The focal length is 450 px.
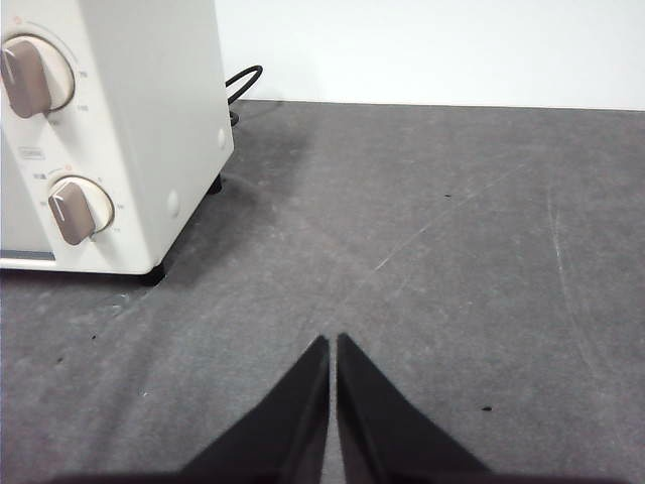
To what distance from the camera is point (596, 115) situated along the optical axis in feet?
2.07

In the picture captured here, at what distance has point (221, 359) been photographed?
27.0cm

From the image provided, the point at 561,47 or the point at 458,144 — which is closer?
the point at 458,144

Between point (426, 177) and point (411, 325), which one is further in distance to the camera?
point (426, 177)

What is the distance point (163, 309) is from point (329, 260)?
12.4 cm

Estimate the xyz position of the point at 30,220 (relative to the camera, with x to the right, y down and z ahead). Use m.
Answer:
(-0.184, -0.012, 0.280)

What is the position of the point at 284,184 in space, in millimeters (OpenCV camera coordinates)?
(-47, -57, 461)

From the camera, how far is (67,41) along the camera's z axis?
216 mm

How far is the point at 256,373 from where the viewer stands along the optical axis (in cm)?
26.2

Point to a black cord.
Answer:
(249, 81)

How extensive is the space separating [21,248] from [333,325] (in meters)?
0.21

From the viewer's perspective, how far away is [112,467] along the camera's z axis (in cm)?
21.5

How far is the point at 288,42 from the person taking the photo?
0.63 m

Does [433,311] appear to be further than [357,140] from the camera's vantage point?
No

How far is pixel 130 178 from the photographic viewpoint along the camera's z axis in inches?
10.17

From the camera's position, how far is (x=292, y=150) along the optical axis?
530 mm

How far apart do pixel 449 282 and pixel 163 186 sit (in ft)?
0.69

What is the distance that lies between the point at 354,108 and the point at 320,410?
1.993ft
